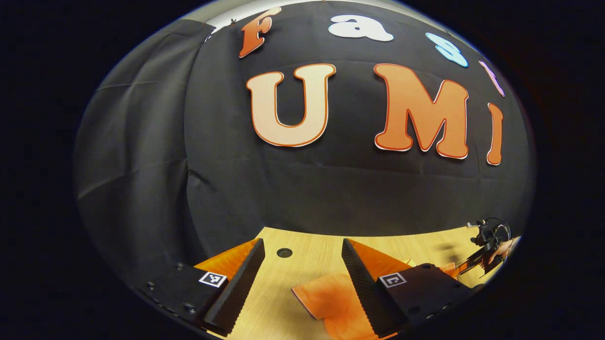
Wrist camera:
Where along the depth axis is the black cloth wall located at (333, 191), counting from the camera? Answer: 49.6 centimetres
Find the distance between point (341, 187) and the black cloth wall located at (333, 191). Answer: 3.5 centimetres
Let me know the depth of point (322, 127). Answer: 44.5 centimetres
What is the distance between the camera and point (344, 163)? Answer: 45.3 centimetres
